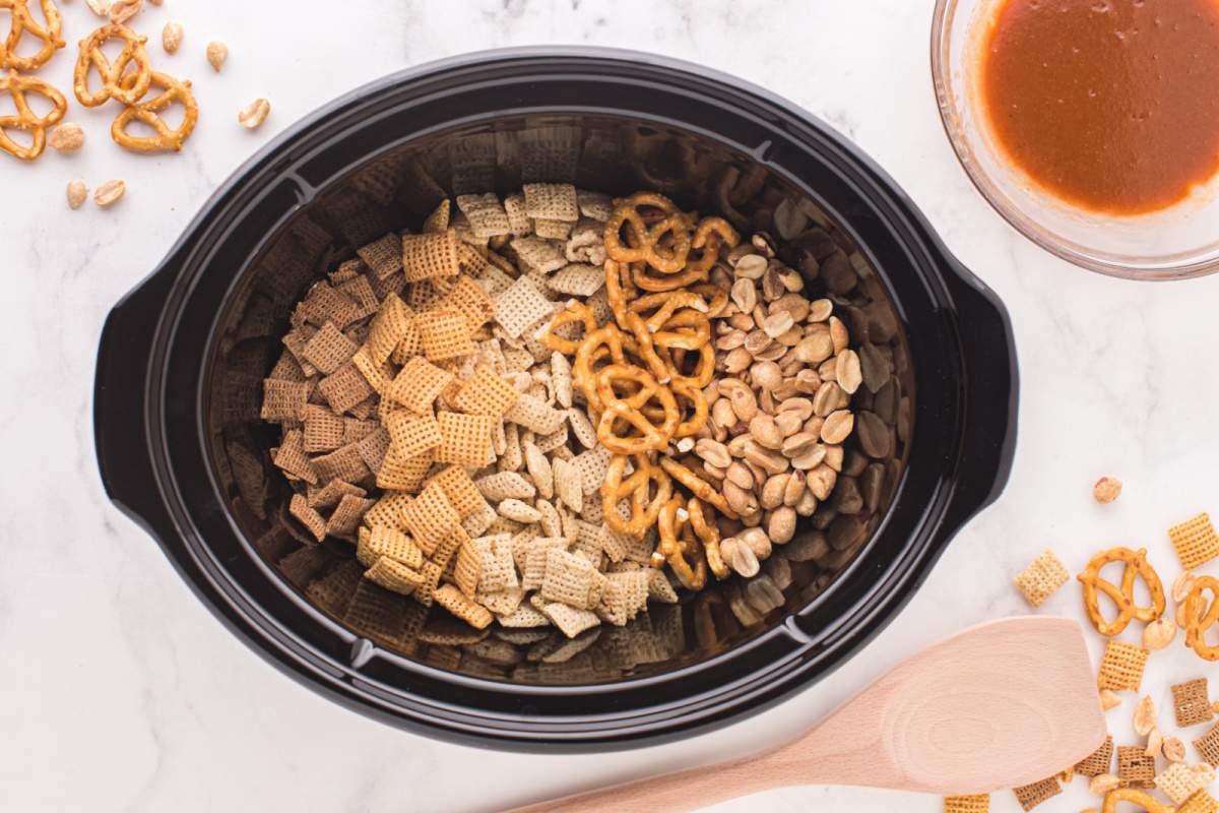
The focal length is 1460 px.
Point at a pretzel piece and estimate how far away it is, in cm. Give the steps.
Location: (1120, 591)
Opposite edges: (1109, 636), (1130, 550)
Span in pixels = √((1130 - 1109)² + (636 - 550)²) = 89 px
True span ≈ 3.9 cm
Depth = focal length · true span / span in pixels = 1460 · 3.9 / 89 = 64.0 cm
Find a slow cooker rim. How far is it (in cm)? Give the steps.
Location: (650, 61)
Opposite edges: (425, 67), (931, 561)
Span in pixels = √((931 - 425)² + (561 - 67)²) = 707 px
True span ≈ 26.3 cm
Depth = focal length · true span / span in pixels = 1460 · 26.3 / 707 = 54.3 cm
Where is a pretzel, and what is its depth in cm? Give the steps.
Location: (679, 548)
Opposite edges: (664, 503), (695, 588)
Span in pixels = √((695 - 664)² + (588 - 503)²) = 90 px
True span ≈ 3.7 cm
Depth = focal length · true span / span in pixels = 1460 · 3.7 / 90 = 60.0 cm
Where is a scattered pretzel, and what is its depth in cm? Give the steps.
Location: (633, 411)
Opposite edges: (612, 365), (652, 450)
Span in pixels = √((652 - 612)² + (450 - 365)²) = 94 px
True span ≈ 3.9 cm
Depth = focal length · true span / span in pixels = 1460 · 3.9 / 94 = 60.6 cm
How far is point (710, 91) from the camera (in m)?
0.548
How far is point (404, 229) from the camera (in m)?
0.614
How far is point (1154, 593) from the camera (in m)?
0.634
